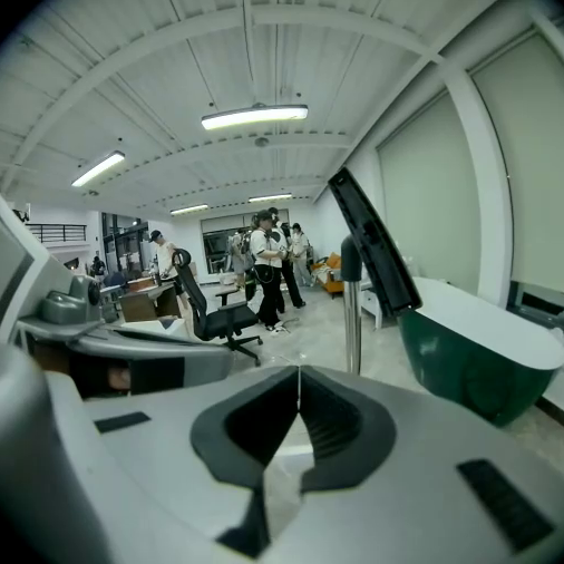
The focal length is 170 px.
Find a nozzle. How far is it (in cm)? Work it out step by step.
Position in the image: (375, 249)
Opposite edges: (356, 248), (389, 234)
Apparent span = sqrt((389 - 356)^2 + (248 - 234)^2) = 36 px
True span: about 4.9 cm
Depth = focal length * true span / apparent span = 170 * 4.9 / 36 = 23.1 cm
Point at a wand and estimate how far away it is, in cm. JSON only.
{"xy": [350, 322], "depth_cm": 30.4}
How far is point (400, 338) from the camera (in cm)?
158.1
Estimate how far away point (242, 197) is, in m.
4.298
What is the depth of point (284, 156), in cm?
289.3
